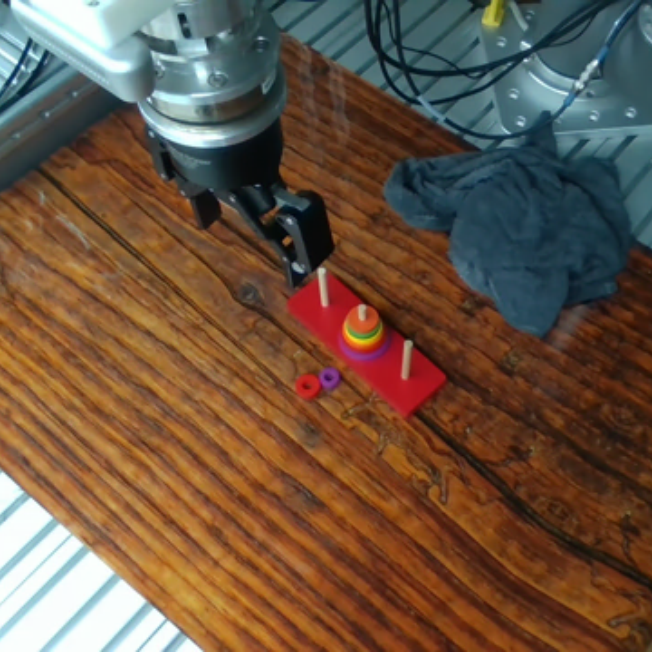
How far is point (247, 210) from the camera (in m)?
0.56
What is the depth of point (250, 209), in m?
0.56
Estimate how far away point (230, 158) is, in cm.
50.8
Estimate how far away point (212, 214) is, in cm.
65.4
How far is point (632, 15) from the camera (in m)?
0.89
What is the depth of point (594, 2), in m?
0.90
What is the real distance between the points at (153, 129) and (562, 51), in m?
0.56
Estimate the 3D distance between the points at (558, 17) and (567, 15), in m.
0.01
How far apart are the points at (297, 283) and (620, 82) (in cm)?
49.3
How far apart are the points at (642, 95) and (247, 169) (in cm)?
54.1
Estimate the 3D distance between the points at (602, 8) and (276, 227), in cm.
51.9
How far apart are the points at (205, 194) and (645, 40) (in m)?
0.49
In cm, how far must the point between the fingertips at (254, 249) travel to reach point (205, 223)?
4.5
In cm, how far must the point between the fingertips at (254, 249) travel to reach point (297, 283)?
5.3
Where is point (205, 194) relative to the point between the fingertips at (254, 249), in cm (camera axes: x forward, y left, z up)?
-1.4, 3.4, 4.0
